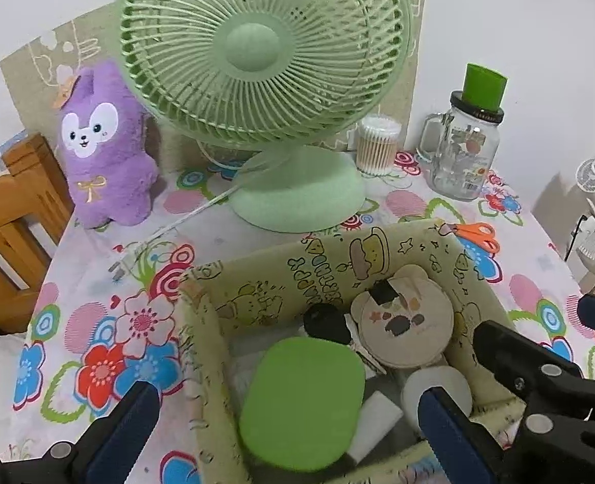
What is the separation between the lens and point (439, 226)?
22.3cm

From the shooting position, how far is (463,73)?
0.41 metres

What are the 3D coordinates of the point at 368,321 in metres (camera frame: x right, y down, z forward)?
(0.054, 0.060, 0.229)

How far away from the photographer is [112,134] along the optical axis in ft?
1.02

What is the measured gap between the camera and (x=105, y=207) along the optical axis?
346mm

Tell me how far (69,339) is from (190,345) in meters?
0.21

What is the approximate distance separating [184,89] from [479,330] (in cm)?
23.1

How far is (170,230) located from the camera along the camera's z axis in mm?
364

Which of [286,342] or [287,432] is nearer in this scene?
[287,432]

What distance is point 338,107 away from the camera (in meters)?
0.23

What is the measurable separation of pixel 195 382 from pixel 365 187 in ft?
1.11

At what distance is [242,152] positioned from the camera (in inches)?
17.83

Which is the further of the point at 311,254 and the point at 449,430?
the point at 311,254

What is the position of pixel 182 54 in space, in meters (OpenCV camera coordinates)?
(-0.073, -0.129, 0.174)

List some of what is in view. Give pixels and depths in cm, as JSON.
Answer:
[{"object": "beige bear-shaped disc", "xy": [405, 326], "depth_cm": 21.4}, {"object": "cartoon-printed fabric box", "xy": [201, 397], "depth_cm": 13.9}, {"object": "green desk fan", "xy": [268, 50], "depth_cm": 17.3}, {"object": "flat green oval case", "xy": [303, 403], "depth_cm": 17.5}, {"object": "purple plush", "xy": [104, 152], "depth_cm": 31.2}]

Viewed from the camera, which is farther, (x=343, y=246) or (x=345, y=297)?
(x=345, y=297)

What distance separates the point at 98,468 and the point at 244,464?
125 millimetres

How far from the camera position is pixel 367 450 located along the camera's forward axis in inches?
6.10
